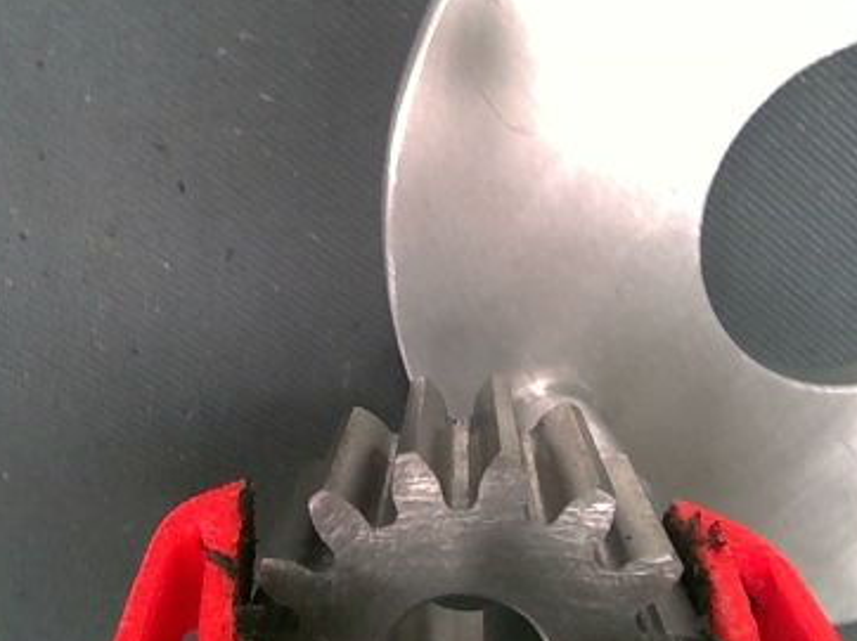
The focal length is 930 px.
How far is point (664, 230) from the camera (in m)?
0.129
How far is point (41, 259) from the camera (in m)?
0.131
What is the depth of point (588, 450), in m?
0.087
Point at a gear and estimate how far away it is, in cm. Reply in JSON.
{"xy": [488, 601], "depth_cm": 8.1}
